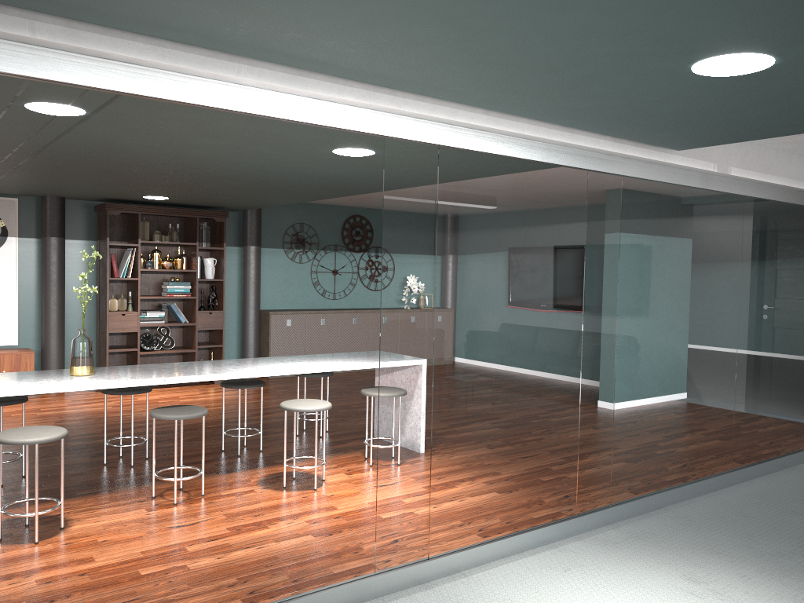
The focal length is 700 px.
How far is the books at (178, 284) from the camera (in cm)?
789.1
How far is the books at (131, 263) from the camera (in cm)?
756.1
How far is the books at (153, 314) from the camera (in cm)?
771.0
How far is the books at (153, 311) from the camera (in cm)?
770.3
